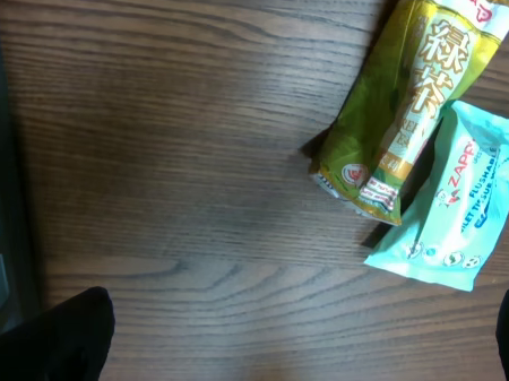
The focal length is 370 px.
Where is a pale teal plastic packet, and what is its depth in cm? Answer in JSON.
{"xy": [434, 250], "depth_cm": 23.2}
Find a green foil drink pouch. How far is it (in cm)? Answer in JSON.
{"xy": [451, 19], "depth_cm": 17.2}
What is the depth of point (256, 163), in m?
0.235
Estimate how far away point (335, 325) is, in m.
0.277
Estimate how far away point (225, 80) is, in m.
0.218
